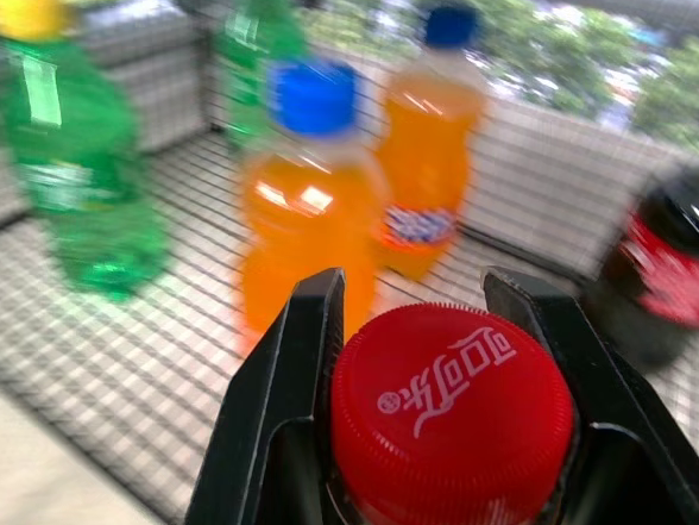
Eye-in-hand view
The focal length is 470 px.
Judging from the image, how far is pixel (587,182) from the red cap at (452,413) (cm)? Roughly 34.4 centimeters.
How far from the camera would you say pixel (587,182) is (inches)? It's 13.8 inches away.
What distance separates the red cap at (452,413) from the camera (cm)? The depth is 6.0 centimeters.
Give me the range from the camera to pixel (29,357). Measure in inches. I'd estimate 10.4 inches.
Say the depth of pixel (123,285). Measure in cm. Depth: 31.1 centimeters.
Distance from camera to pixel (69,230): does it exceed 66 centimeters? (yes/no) no
